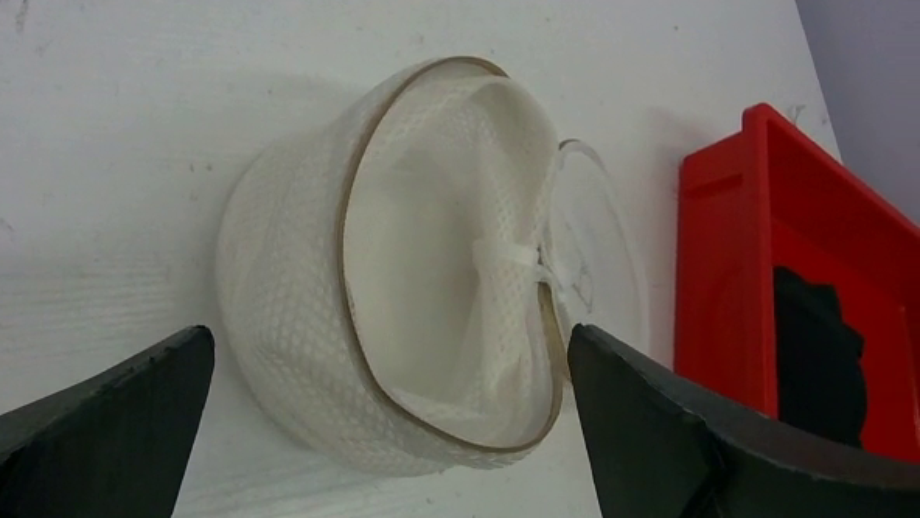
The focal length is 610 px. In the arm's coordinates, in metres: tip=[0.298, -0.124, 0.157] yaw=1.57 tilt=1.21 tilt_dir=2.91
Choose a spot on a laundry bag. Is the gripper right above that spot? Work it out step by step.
Laundry bag: at (392, 276)
Going straight down, the gripper lands at: (320, 353)
Gap right in the image ~ 0.078 m
Gap up in the image ~ 0.055 m
Image right, in the arm's axes = (cos(yaw), sin(yaw)) = (cos(1.57), sin(1.57)) = (0.001, 1.000)
Image up, in the arm's axes = (-sin(yaw), cos(yaw)) = (-1.000, 0.001)
Move = gap right * image right + gap up * image up = 0.078 * (0.001, 1.000) + 0.055 * (-1.000, 0.001) = (-0.055, 0.078) m
Goal = tip + move = (0.298, -0.124) + (-0.055, 0.078) = (0.243, -0.046) m
Length of the move = sqrt((-0.055)**2 + 0.078**2) = 0.095 m
Lined up (within 0.02 m)? 0.095 >= 0.02, so no
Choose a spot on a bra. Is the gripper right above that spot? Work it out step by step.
Bra: at (819, 352)
Going straight down, the gripper lands at: (320, 353)
Gap right in the image ~ 0.418 m
Gap up in the image ~ 0.028 m
Image right, in the arm's axes = (cos(yaw), sin(yaw)) = (cos(1.57), sin(1.57)) = (0.001, 1.000)
Image up, in the arm's axes = (-sin(yaw), cos(yaw)) = (-1.000, 0.001)
Move = gap right * image right + gap up * image up = 0.418 * (0.001, 1.000) + 0.028 * (-1.000, 0.001) = (-0.028, 0.418) m
Goal = tip + move = (0.298, -0.124) + (-0.028, 0.418) = (0.270, 0.294) m
Length of the move = sqrt((-0.028)**2 + 0.418**2) = 0.419 m
Lined up (within 0.02 m)? 0.419 >= 0.02, so no
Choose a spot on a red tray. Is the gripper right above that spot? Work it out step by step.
Red tray: at (734, 262)
Going straight down, the gripper lands at: (320, 353)
Gap right in the image ~ 0.320 m
Gap up in the image ~ 0.084 m
Image right, in the arm's axes = (cos(yaw), sin(yaw)) = (cos(1.57), sin(1.57)) = (0.001, 1.000)
Image up, in the arm's axes = (-sin(yaw), cos(yaw)) = (-1.000, 0.001)
Move = gap right * image right + gap up * image up = 0.320 * (0.001, 1.000) + 0.084 * (-1.000, 0.001) = (-0.084, 0.320) m
Goal = tip + move = (0.298, -0.124) + (-0.084, 0.320) = (0.214, 0.196) m
Length of the move = sqrt((-0.084)**2 + 0.320**2) = 0.331 m
Lined up (within 0.02 m)? 0.331 >= 0.02, so no
